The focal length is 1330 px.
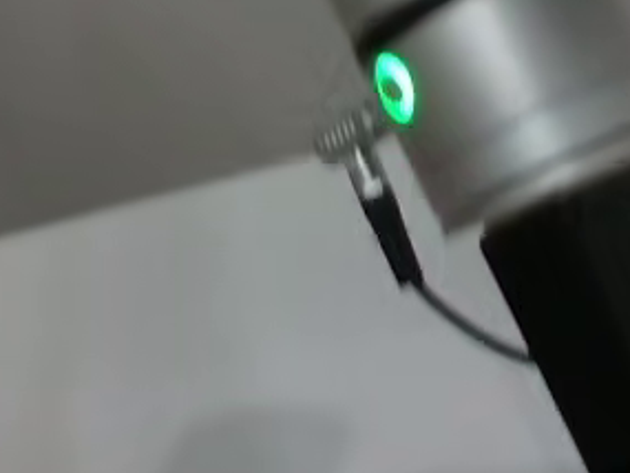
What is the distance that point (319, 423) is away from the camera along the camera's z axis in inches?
23.59

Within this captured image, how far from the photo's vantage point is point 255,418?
61.3cm

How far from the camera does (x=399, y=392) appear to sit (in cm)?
60.6

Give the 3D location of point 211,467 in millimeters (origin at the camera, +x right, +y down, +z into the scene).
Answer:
(-44, 99, 590)

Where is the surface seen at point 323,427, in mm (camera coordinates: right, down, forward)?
(4, 83, 595)

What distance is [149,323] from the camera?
70.4cm

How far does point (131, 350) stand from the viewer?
2.253 ft

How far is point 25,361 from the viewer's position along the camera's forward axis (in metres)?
0.700

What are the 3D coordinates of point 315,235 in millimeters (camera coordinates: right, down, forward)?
(0, -1, 749)

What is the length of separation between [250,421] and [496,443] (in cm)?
11.6

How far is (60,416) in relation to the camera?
64.9 cm

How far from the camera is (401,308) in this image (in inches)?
26.16

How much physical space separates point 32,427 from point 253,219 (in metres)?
0.192

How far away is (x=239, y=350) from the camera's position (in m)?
0.665
